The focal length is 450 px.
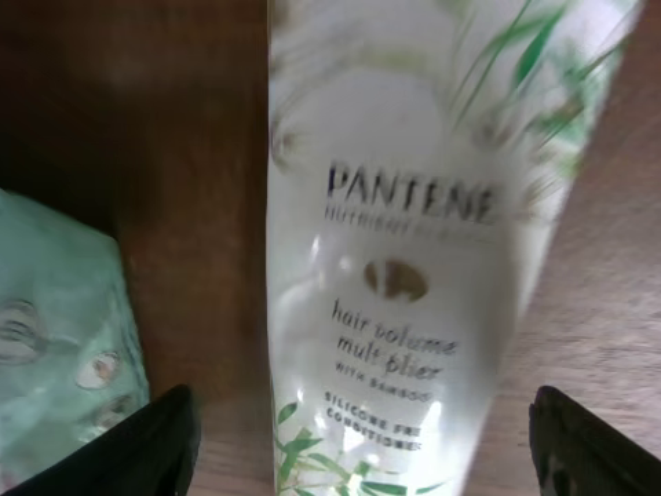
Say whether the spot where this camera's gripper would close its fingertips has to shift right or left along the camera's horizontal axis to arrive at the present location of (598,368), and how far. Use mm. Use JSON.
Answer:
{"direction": "right", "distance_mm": 69}

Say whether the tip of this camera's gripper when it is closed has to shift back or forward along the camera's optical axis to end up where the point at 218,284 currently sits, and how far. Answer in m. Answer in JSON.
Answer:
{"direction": "forward", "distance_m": 0.042}

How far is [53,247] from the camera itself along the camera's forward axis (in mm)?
106

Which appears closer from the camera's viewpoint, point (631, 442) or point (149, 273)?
point (631, 442)

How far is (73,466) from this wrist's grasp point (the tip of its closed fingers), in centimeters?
5.2

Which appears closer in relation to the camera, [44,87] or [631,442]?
[631,442]

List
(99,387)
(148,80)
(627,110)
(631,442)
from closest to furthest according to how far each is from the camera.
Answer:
(631,442) → (627,110) → (148,80) → (99,387)

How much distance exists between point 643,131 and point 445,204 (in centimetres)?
4.9

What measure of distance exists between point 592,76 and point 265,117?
0.243 feet

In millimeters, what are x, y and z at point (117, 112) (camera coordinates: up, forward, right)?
(36, 121, -56)

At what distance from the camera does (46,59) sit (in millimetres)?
119

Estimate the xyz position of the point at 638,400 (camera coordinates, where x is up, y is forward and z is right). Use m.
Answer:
(-0.044, 0.121, 0.088)

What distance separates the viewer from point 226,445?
0.549ft

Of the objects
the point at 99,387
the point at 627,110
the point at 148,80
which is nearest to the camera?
the point at 627,110

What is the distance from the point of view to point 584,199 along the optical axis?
10.2 centimetres

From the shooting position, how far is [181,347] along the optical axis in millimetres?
151

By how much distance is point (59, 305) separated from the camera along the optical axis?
10.0cm

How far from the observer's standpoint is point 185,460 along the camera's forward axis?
92 millimetres

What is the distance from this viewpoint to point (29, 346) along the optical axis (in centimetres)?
10.1

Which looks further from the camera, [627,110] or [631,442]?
[627,110]

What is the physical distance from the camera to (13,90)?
0.411 ft

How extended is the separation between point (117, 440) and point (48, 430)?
0.224 ft

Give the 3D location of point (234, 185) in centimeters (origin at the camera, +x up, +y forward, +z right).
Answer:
(1.7, 12.2, -2.5)

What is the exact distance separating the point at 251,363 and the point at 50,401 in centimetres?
5.5

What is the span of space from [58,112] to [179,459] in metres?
0.10

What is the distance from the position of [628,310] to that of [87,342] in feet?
0.44

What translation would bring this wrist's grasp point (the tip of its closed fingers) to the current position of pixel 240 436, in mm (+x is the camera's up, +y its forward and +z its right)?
(-33, 69, -38)
